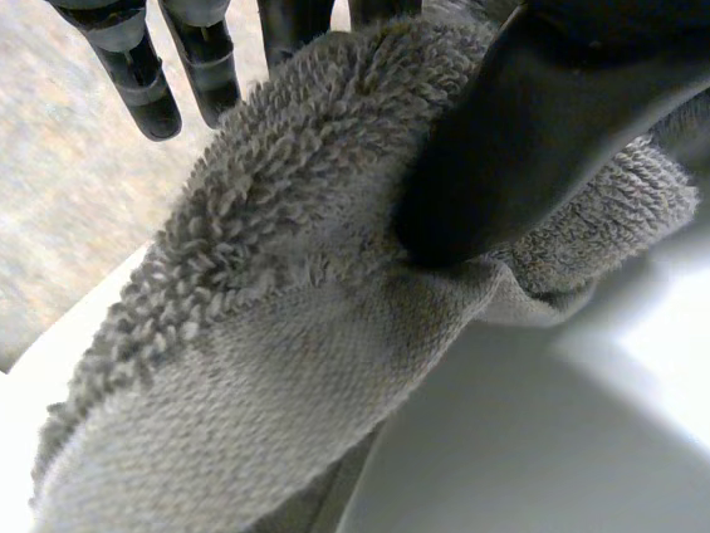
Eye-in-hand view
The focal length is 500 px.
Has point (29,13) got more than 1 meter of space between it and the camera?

no

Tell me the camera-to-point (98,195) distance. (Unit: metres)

approximately 0.609 meters

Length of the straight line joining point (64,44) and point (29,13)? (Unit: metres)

approximately 0.040 meters

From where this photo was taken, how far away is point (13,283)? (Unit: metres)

approximately 0.604 meters

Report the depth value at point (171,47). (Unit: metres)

approximately 0.584 meters

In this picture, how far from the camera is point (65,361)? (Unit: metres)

approximately 0.527 meters

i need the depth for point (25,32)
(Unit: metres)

approximately 0.532 meters

